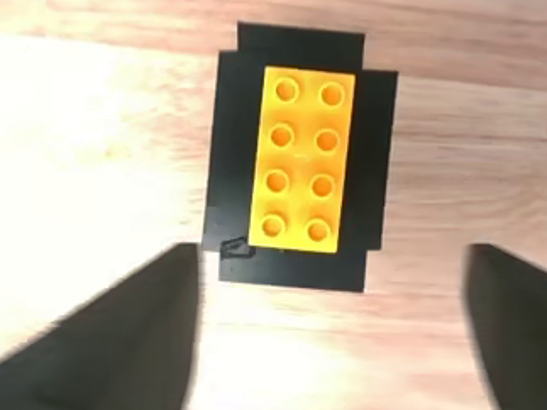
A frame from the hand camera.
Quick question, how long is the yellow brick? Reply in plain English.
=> I'd put the yellow brick at 6.4 centimeters.
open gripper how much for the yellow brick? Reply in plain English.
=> Around 3.2 centimeters, I'd say.
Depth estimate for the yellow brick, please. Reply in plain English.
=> The depth is 24.1 centimeters.
